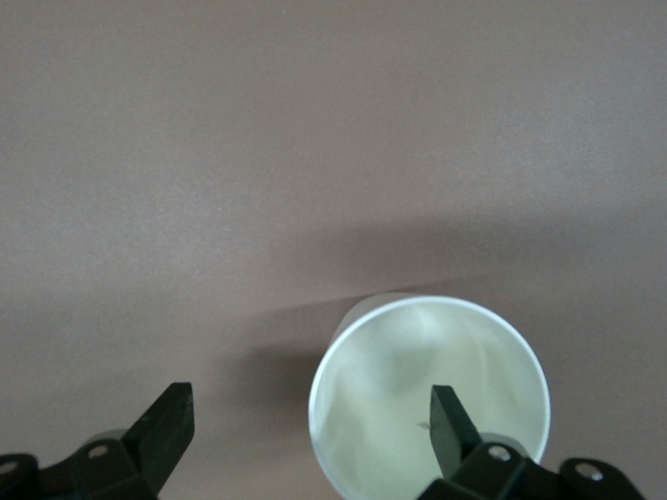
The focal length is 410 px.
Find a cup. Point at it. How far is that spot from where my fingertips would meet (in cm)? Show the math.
Where the fingertips would meet: pixel (311, 407), depth ≈ 16.4 cm
Cup: pixel (399, 344), depth ≈ 20.8 cm
Forward = object depth - fingertip depth = 20.8 - 16.4 = 4.4 cm
Right of the fingertips ≈ 4.3 cm
Down from the fingertips ≈ -1.6 cm
Total distance = √(forward² + right² + down²) = √(4.4² + 4.3² + (-1.6)²) = 6.4 cm
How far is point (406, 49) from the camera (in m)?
0.205
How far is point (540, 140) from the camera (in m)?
0.209
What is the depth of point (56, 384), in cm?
20.7
